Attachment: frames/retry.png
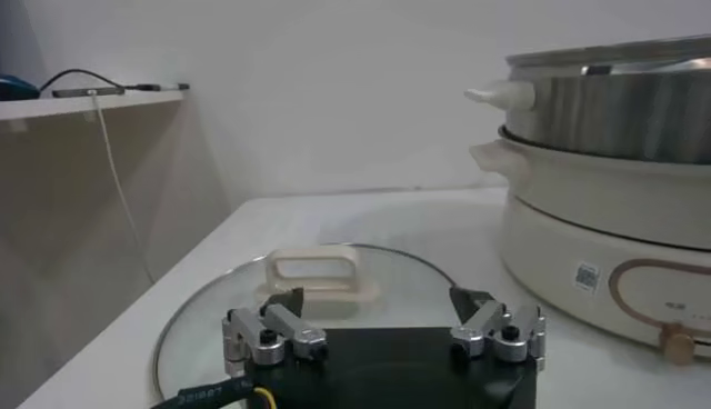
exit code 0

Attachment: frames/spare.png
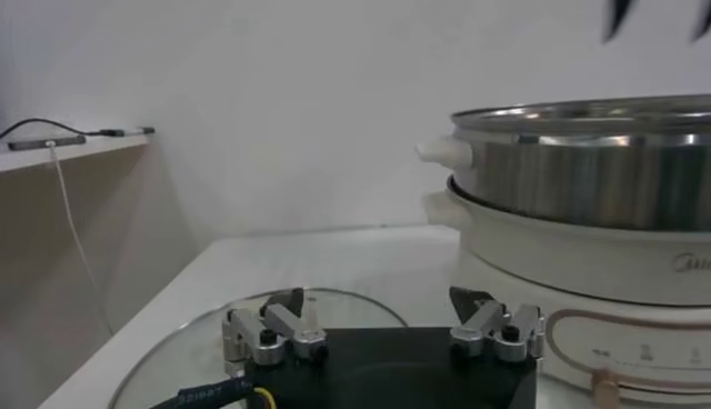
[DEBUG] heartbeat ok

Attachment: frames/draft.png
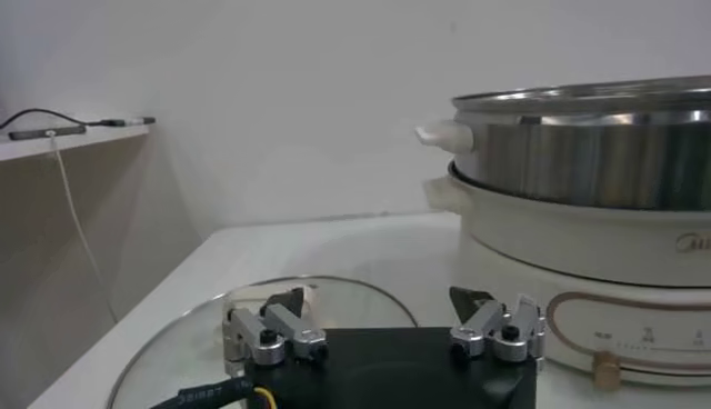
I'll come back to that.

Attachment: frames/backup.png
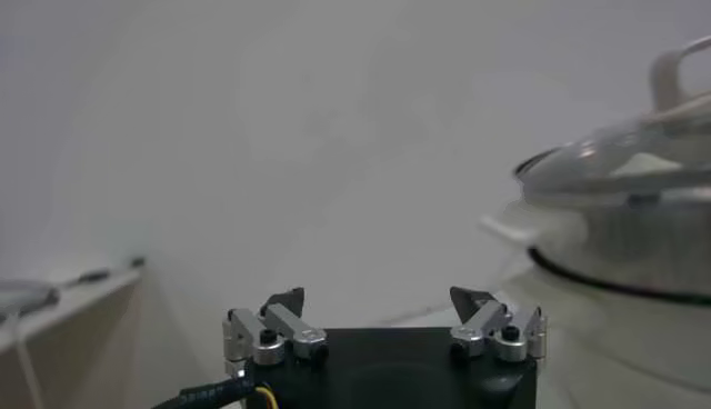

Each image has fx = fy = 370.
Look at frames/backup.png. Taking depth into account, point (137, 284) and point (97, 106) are 30.0 centimetres apart.
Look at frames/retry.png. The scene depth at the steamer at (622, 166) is 24.6 centimetres.
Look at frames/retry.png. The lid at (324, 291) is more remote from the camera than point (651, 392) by 8.5 centimetres.
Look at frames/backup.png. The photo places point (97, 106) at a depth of 57.0 centimetres.
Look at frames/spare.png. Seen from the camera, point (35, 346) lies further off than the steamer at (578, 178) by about 55.7 centimetres.
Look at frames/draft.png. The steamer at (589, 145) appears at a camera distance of 24.0 centimetres.
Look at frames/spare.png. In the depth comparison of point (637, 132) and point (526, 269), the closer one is point (637, 132).
